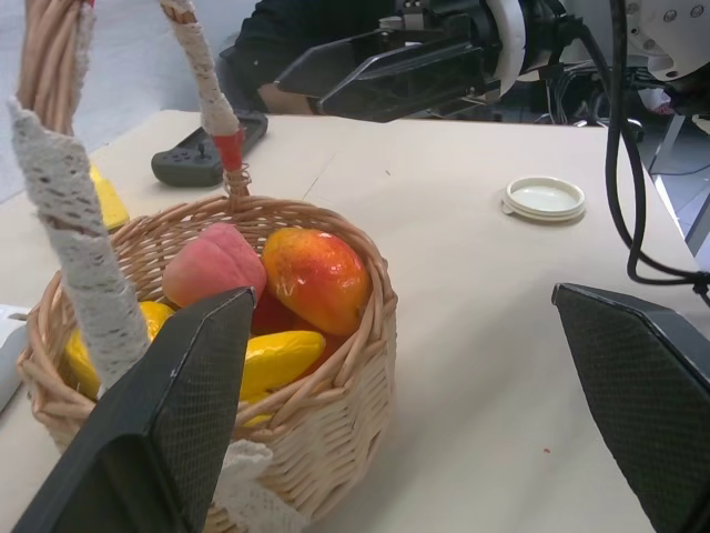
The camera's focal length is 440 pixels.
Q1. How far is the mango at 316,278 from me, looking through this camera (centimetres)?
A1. 26.3 cm

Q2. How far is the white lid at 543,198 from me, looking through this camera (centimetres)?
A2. 51.2 cm

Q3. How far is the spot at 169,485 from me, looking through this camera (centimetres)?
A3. 6.0 cm

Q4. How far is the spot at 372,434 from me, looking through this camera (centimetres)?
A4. 24.7 cm

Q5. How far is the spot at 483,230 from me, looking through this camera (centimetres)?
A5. 46.5 cm

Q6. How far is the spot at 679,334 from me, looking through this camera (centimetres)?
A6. 6.8 cm

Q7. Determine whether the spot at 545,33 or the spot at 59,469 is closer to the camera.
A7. the spot at 59,469

